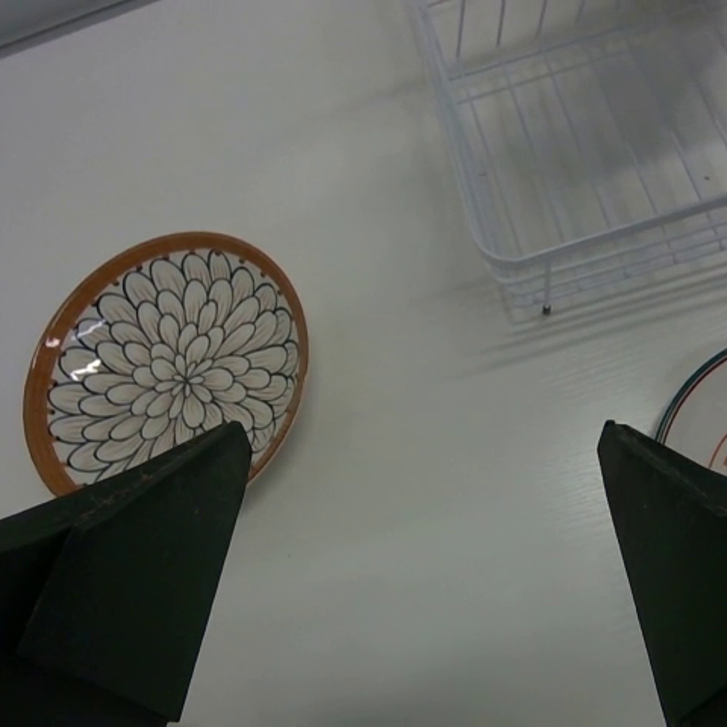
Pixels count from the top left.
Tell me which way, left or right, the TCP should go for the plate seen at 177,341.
left
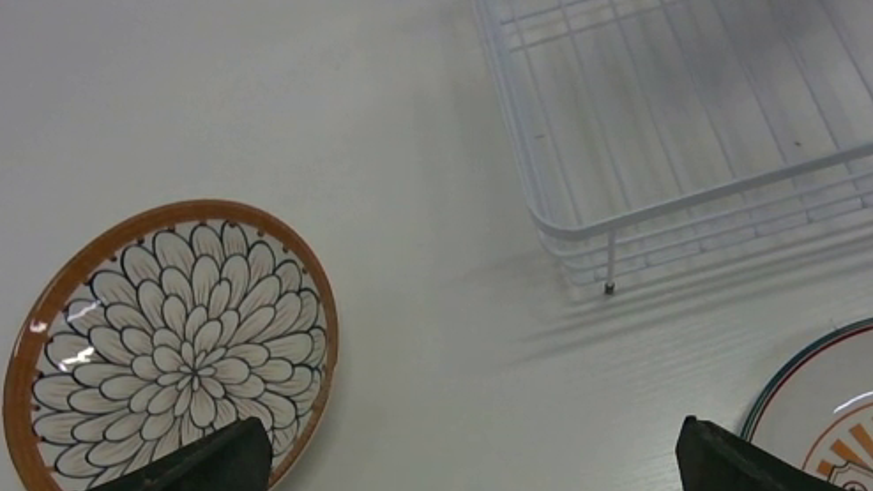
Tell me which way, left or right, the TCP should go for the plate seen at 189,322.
left
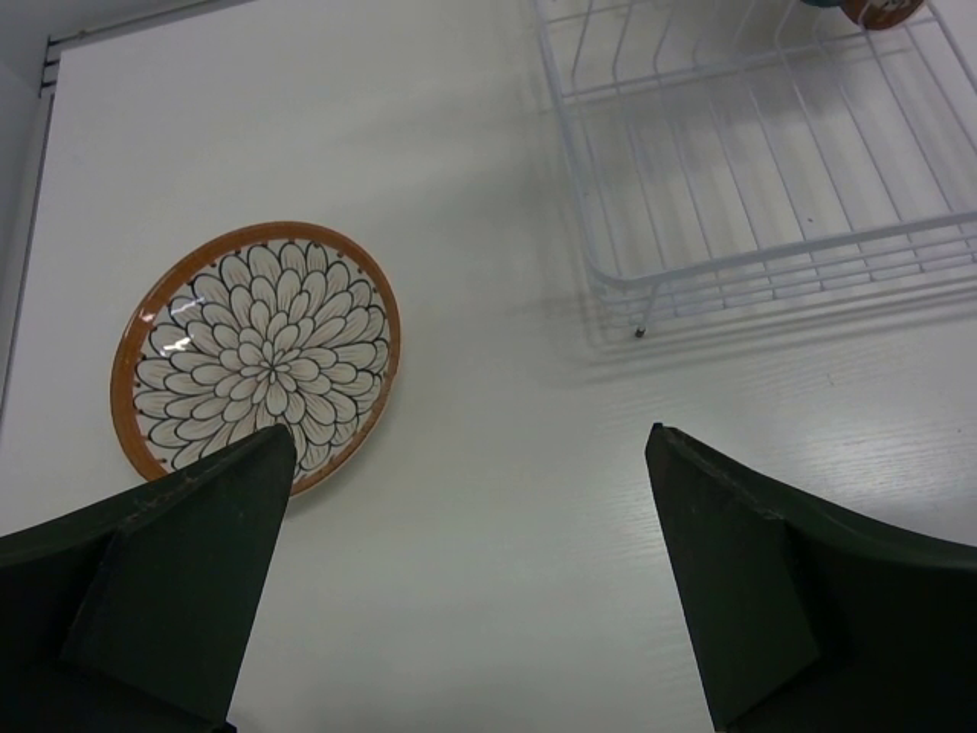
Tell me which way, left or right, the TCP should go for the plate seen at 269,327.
left
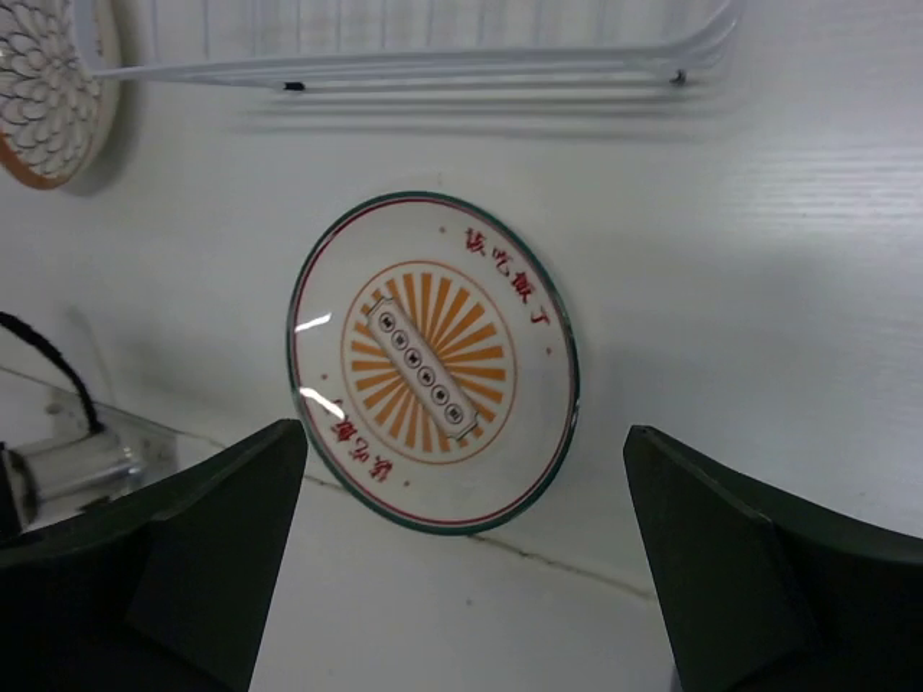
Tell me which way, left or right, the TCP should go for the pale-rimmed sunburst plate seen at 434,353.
left
